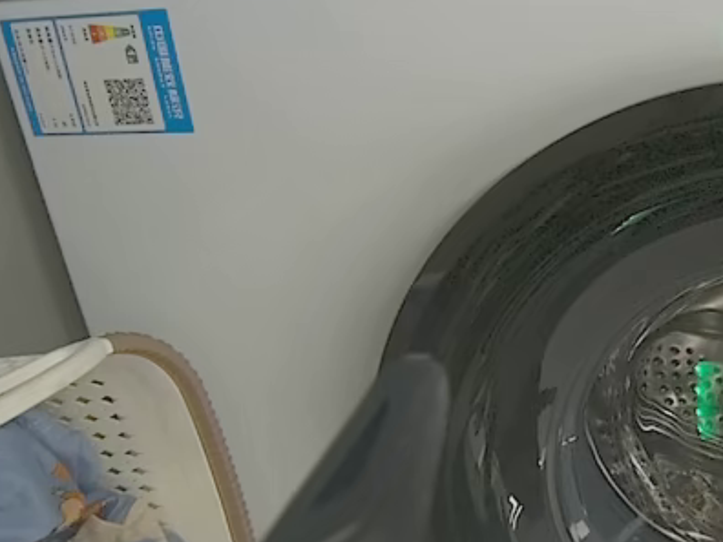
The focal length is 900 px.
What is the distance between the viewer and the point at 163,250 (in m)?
0.588

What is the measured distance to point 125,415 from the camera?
55.8 cm

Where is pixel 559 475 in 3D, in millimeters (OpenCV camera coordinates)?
(115, 125, 548)

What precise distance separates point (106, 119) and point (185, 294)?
11.1cm

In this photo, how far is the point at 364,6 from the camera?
18.19 inches

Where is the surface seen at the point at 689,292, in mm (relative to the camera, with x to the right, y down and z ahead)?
(175, 14, 480)

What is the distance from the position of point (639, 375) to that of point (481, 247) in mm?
153

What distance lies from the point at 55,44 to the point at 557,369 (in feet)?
1.072

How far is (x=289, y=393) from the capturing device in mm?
601

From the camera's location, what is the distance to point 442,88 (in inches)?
18.25

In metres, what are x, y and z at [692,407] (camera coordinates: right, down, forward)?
(0.196, 0.087, 0.534)

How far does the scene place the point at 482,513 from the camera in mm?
538

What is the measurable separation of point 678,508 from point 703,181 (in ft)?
0.838

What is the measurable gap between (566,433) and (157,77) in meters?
0.304

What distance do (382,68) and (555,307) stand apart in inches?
6.00

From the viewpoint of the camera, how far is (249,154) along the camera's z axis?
0.532m

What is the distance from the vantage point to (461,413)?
50.7 cm

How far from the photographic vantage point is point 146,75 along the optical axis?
538mm
